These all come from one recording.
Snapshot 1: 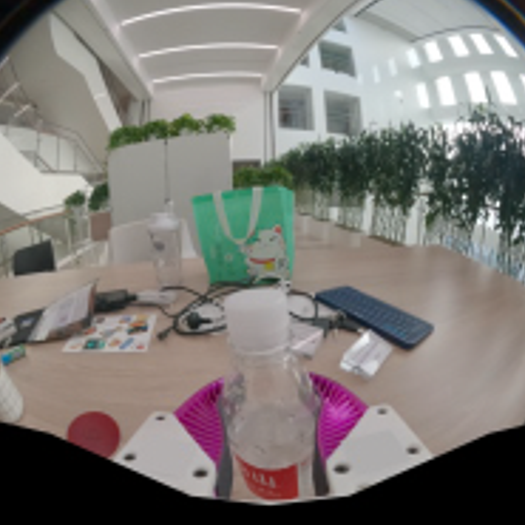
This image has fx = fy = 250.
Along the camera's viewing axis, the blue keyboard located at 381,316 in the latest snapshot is 18.0 inches out.
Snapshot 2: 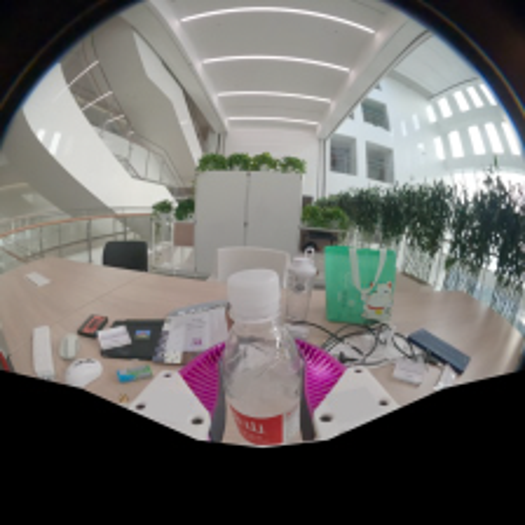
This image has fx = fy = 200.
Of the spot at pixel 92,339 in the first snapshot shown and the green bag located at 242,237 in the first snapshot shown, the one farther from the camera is the green bag located at 242,237 in the first snapshot shown.
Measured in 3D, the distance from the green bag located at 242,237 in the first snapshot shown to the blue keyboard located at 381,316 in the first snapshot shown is 14.8 inches.
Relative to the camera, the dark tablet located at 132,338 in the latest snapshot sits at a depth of 16.5 inches.
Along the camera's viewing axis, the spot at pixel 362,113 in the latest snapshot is 198.3 inches out.
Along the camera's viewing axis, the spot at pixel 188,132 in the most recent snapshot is 172.5 inches out.
